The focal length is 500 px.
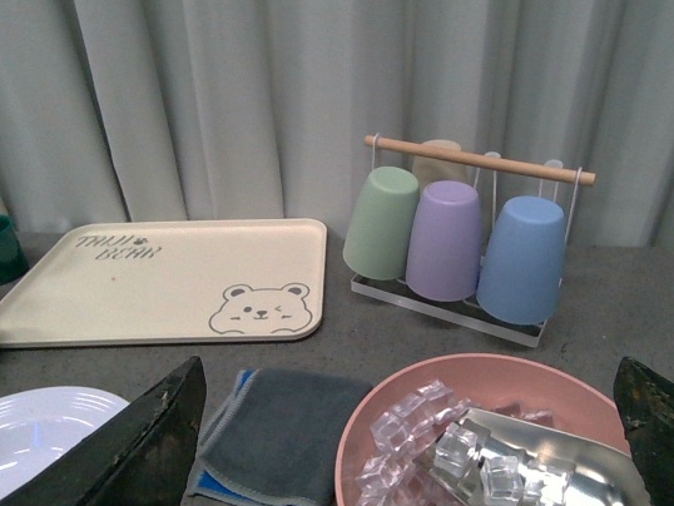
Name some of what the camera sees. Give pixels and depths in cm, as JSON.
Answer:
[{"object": "cup rack", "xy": [476, 158], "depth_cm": 53.5}]

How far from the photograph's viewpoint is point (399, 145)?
57.9cm

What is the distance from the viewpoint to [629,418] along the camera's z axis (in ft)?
0.303

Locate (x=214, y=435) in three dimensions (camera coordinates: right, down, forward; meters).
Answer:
(-0.102, 0.153, 0.419)

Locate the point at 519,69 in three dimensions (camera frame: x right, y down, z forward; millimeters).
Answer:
(238, -240, 642)

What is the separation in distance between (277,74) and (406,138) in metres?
0.191

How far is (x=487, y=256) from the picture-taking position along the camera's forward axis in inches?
18.90

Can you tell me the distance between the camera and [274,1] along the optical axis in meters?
0.603

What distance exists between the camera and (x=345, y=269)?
67.0cm

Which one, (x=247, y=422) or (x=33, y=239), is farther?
(x=33, y=239)

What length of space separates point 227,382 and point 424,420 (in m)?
0.226

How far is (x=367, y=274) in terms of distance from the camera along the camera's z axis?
1.806ft

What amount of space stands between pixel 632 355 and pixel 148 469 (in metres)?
0.553

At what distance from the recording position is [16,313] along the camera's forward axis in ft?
1.979

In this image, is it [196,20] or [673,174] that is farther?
[673,174]

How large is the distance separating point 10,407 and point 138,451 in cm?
45.3

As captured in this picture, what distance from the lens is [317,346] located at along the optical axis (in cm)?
53.8

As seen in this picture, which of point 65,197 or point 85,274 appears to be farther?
point 65,197
